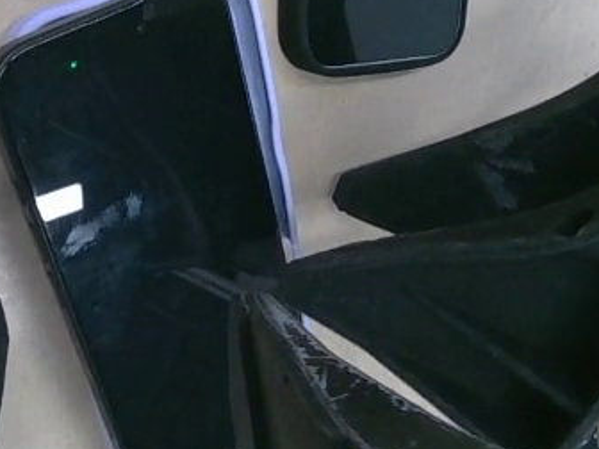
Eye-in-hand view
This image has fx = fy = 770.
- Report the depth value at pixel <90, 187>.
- It's about 18.8 centimeters away.
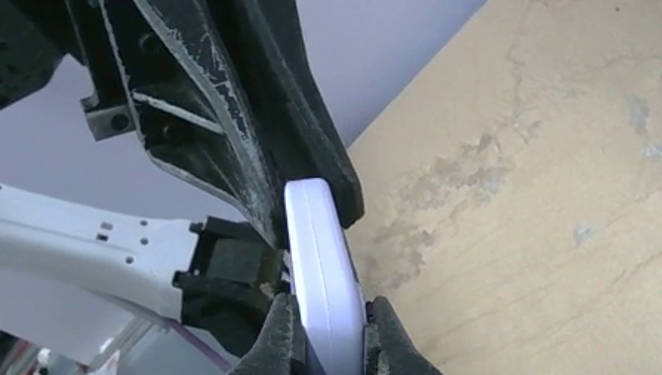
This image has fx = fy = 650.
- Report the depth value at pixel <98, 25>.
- It's about 21.4 centimeters away.
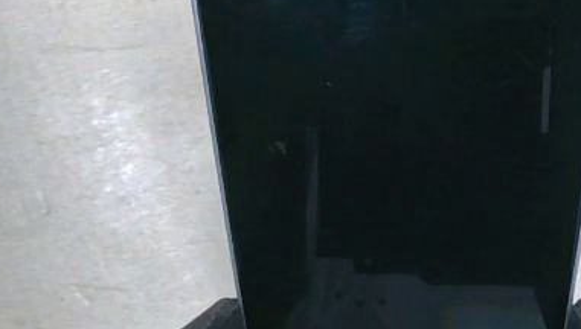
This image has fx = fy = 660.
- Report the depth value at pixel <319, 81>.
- It's about 11.9 centimeters away.
